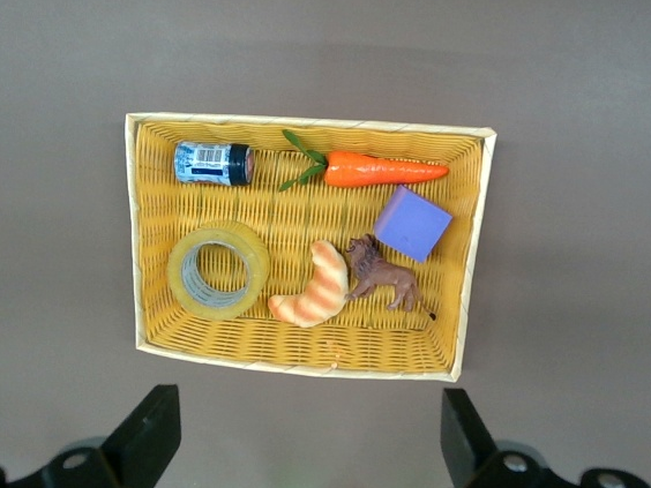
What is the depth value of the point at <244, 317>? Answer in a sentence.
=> The distance from the camera to the point at <244, 317> is 59.3 cm.
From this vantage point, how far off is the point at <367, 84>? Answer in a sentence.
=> The estimated depth of the point at <367, 84> from the camera is 51.3 cm.
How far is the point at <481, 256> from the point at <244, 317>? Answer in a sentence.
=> The 3D distance between the point at <481, 256> and the point at <244, 317> comes to 31.5 cm.
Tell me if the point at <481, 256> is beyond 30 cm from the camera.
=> Yes
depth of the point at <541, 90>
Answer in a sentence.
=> Along the camera's viewing axis, the point at <541, 90> is 50.0 cm out.
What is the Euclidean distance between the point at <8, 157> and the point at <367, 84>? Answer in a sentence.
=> The segment joining the point at <8, 157> and the point at <367, 84> has a length of 45.2 cm.
